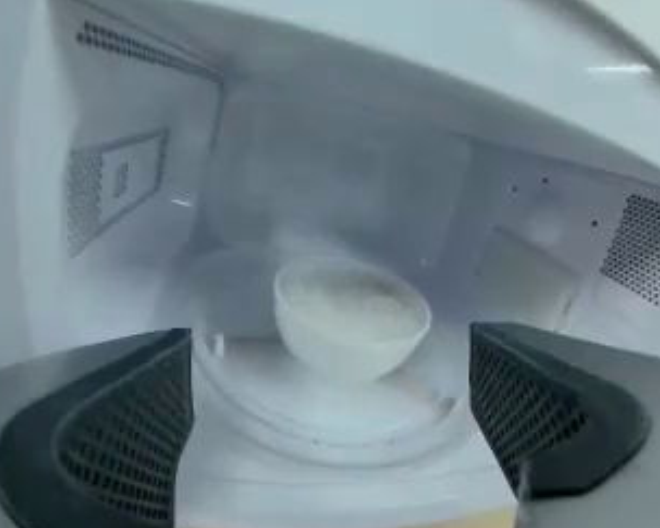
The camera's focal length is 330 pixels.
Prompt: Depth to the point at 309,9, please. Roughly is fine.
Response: 55 mm.

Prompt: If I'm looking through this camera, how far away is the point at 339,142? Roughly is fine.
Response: 303 mm.

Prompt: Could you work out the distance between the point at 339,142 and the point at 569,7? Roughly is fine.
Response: 256 mm.

